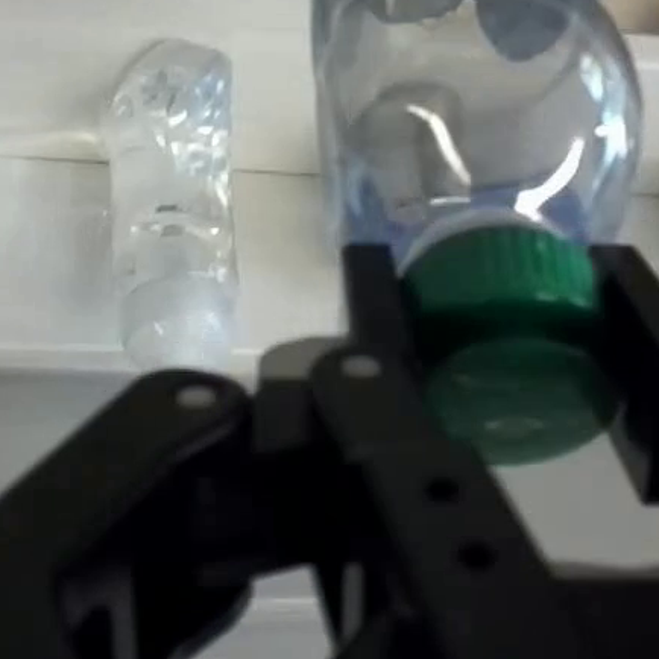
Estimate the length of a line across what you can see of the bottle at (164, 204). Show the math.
Real size ≈ 4.7 cm
Opposite edges: (113, 206), (230, 203)
Size in the image = sqrt((230 - 113)^2 + (206 - 203)^2) = 117 px
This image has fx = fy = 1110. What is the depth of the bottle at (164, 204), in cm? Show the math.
Depth = focal length * real size / size in the image = 1110 * 4.7 / 117 = 44.6 cm
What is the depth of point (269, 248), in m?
0.514
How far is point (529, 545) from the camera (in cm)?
9.2
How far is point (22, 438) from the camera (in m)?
0.447
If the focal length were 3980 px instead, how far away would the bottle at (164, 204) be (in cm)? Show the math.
Depth = focal length * real size / size in the image = 3980 * 4.7 / 117 = 159.9 cm
